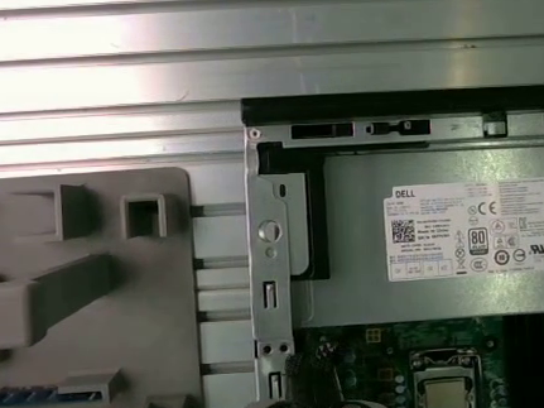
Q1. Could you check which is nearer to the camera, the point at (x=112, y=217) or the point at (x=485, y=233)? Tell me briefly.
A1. The point at (x=485, y=233), I think.

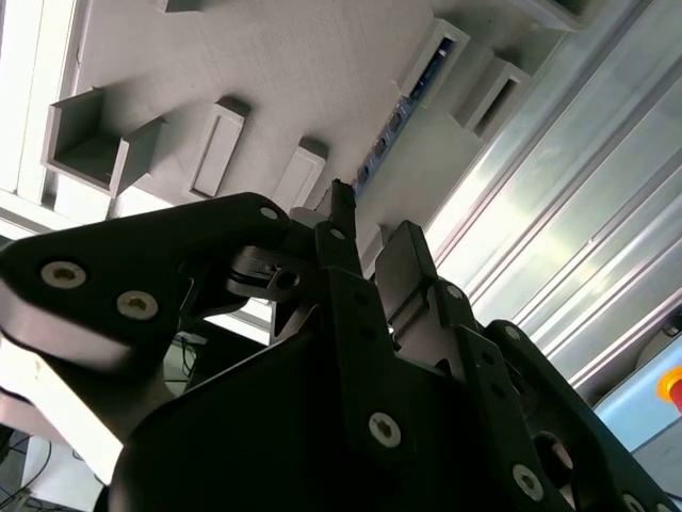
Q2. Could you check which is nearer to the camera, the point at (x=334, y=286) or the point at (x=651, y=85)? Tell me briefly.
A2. The point at (x=334, y=286), I think.

